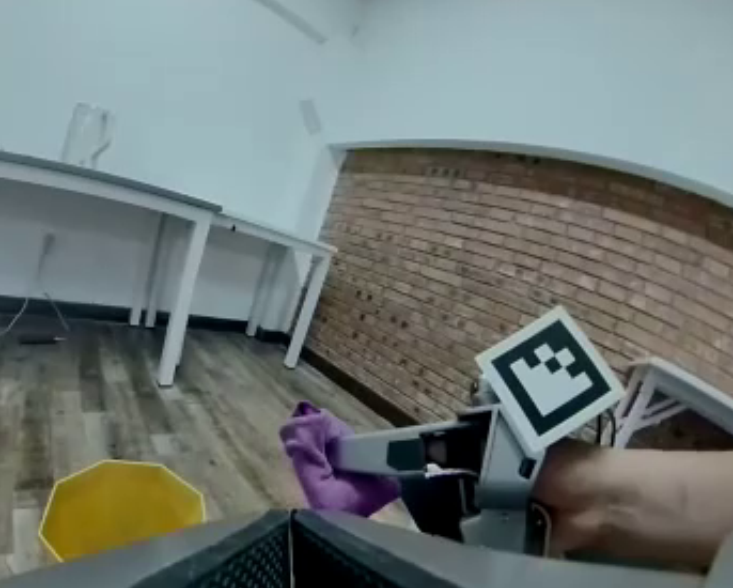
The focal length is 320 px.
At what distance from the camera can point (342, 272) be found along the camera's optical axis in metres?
2.050

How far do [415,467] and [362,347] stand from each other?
168.4cm

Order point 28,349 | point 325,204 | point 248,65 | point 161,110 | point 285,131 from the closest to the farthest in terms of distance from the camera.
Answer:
point 28,349 → point 161,110 → point 248,65 → point 285,131 → point 325,204

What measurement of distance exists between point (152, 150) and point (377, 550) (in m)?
1.897

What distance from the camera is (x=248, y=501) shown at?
2.355 ft

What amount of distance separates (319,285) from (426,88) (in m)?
1.275

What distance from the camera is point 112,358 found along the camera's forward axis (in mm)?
1113

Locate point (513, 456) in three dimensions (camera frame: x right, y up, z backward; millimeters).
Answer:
(84, -84, -161)

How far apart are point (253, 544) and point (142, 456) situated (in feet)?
3.068

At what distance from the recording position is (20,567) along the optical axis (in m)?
0.227

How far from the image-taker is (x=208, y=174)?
1658mm

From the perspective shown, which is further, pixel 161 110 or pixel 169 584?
pixel 161 110

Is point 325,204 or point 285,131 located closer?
point 285,131

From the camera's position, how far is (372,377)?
177.4 cm

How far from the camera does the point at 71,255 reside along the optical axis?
122.2 centimetres

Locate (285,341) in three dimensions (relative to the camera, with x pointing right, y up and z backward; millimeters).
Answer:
(-584, -336, -2270)

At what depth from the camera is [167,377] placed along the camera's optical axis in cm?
109.1

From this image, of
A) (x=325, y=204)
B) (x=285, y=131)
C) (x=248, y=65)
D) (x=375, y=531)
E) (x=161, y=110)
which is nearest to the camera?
(x=375, y=531)

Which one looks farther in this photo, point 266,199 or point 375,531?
point 266,199

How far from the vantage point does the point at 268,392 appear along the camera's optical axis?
144.4 cm

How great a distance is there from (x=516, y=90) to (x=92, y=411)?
220.0 centimetres

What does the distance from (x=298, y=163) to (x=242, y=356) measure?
1297 millimetres

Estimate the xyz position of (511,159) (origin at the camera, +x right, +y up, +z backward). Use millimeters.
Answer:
(702, 647, -1533)
